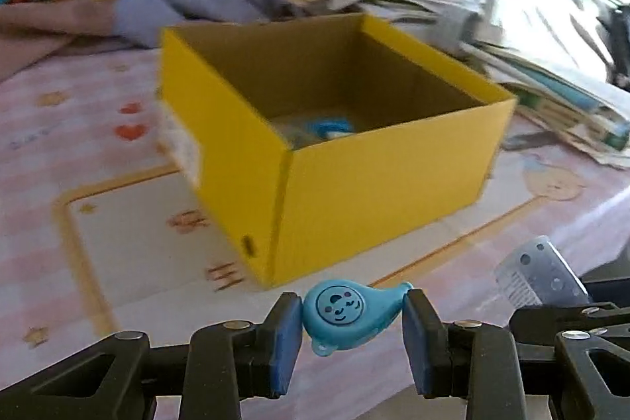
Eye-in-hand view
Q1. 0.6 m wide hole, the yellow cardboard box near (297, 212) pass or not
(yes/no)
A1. yes

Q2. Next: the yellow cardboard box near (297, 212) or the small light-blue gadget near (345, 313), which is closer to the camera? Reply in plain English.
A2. The small light-blue gadget, by the look of it.

